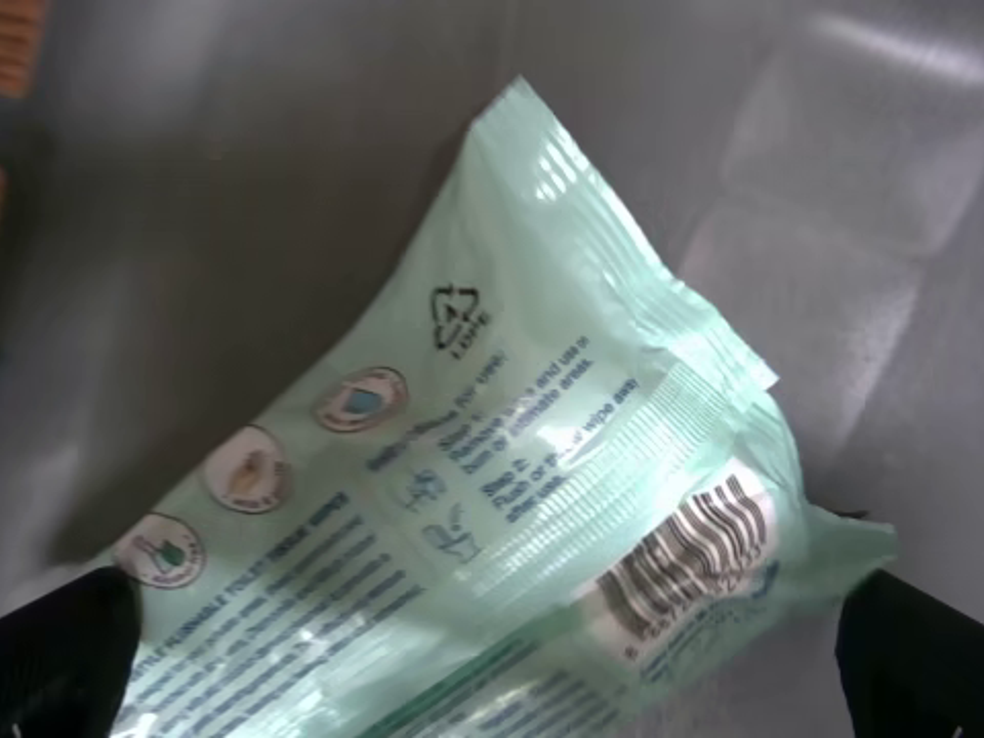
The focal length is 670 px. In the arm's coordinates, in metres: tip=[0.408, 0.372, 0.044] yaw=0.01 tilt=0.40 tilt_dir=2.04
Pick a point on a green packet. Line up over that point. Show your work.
Green packet: at (527, 437)
Where the gripper would land: (467, 606)
Error right in the image ≈ 0.009 m
Error up in the image ≈ 0.026 m
Image right, in the arm's axes = (cos(yaw), sin(yaw)) = (cos(0.01), sin(0.01)) = (1.000, 0.010)
Image up, in the arm's axes = (-sin(yaw), cos(yaw)) = (-0.010, 1.000)
Move = error right × image right + error up × image up = 0.009 × (1.000, 0.010) + 0.026 × (-0.010, 1.000) = (0.009, 0.026) m
Goal = tip + move = (0.408, 0.372) + (0.009, 0.026) = (0.417, 0.398) m
Distance to move = √(0.009² + 0.026²) = 0.028 m
Lined up to begin with (within 0.02 m)? 0.028 ≥ 0.02, so no
